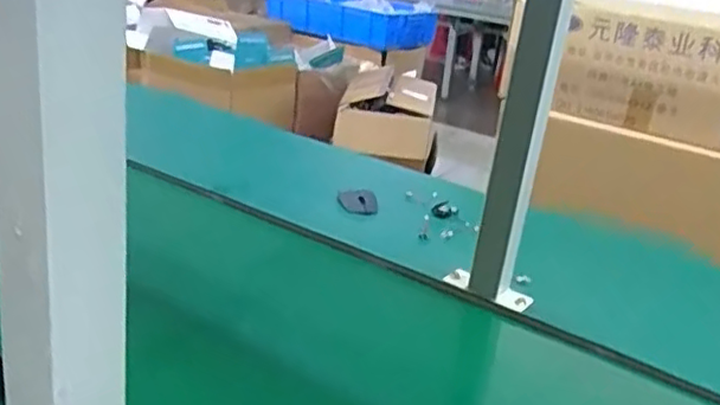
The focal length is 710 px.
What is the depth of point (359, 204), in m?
1.056
